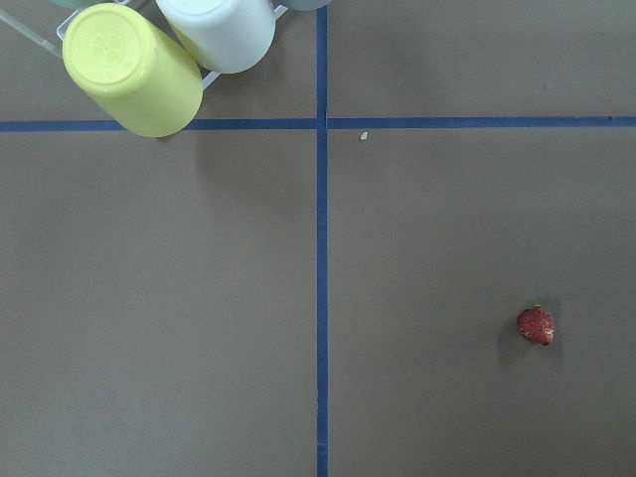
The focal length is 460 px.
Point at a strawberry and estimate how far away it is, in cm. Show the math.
Pixel: (535, 323)
Endpoints: (535, 306), (535, 343)
Span in the image = 343 - 306 = 37 px
Actual span ~ 3.3 cm
Distance from the camera = focal length * actual span / span in the image = 460 * 3.3 / 37 = 41.0 cm
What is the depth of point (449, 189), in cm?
42.5
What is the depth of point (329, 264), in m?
0.429
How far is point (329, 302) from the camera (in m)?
0.429
